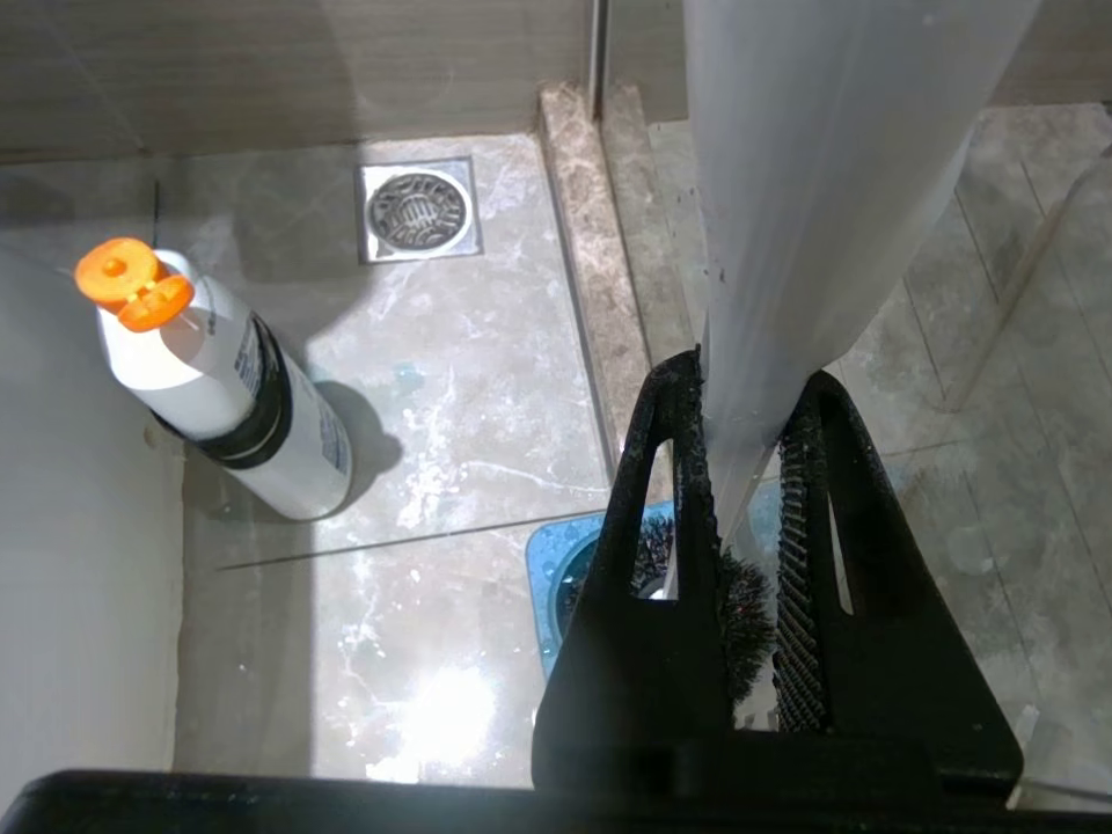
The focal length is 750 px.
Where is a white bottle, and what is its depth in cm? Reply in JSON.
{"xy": [196, 357], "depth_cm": 33.7}
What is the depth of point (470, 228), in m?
0.656
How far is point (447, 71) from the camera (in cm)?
61.5
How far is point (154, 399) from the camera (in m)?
0.344
